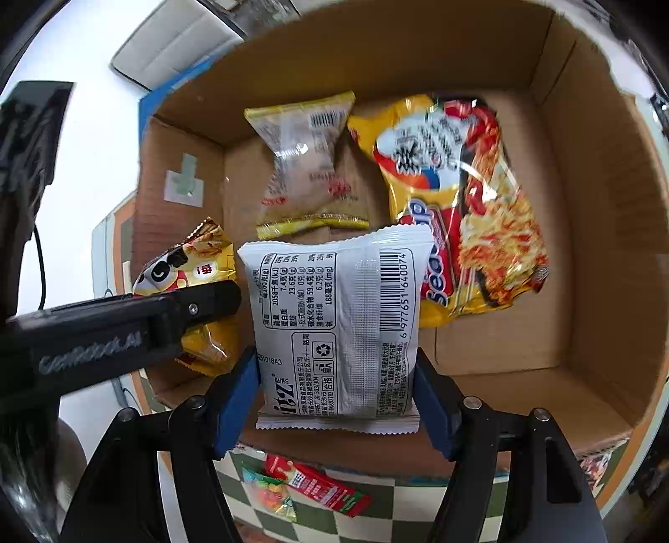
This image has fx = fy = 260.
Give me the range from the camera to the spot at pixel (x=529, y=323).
6.1 inches

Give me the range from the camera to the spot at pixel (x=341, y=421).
4.4 inches

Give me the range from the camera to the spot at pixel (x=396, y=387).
4.0 inches

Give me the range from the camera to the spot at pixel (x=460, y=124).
5.2 inches

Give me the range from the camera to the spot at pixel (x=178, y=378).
7.5 inches

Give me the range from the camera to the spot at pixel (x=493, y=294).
5.3 inches

